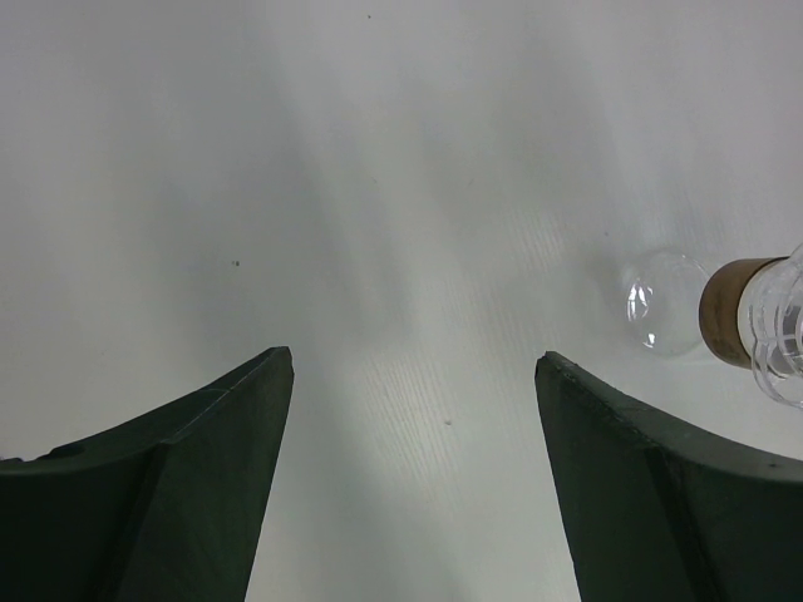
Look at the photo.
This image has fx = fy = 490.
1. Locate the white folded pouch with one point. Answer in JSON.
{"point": null}
